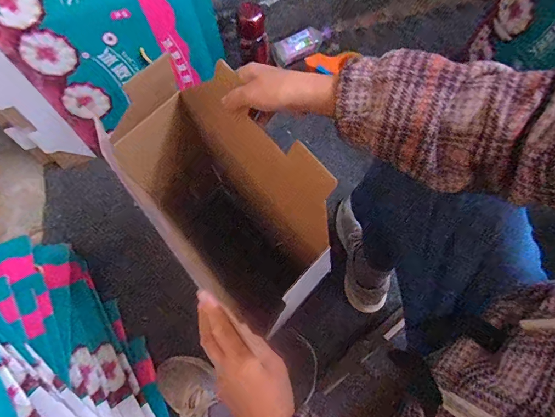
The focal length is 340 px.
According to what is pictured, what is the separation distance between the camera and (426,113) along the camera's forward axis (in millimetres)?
297

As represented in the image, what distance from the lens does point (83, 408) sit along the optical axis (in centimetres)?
57.9

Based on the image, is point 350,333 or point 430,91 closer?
point 430,91

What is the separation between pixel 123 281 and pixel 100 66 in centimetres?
46.8

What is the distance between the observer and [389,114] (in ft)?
1.022

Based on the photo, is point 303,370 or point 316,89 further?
point 303,370

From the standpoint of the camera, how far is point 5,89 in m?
0.680

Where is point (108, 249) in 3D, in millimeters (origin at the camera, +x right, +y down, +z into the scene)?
(-393, 95, 782)

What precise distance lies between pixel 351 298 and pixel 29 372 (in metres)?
0.590

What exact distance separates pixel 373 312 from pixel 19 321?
687mm

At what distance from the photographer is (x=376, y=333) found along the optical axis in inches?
27.62

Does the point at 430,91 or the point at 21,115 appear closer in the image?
the point at 430,91

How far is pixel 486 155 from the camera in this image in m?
0.298

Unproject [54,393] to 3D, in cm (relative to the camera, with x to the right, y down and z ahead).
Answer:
(-36.6, 30.4, 55.2)

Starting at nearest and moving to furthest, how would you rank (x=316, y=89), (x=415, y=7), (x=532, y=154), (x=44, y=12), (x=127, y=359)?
(x=532, y=154) < (x=316, y=89) < (x=44, y=12) < (x=127, y=359) < (x=415, y=7)

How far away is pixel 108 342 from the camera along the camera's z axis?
0.694 meters

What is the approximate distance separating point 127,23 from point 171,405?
76.0cm

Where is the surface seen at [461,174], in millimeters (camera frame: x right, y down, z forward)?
(180, -34, 330)

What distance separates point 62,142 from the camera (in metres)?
0.813

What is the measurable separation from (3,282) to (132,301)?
23.8 centimetres

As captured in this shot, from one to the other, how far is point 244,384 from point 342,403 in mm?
450

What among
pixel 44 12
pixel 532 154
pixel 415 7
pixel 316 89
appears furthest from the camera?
pixel 415 7

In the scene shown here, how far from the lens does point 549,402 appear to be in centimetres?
19.9
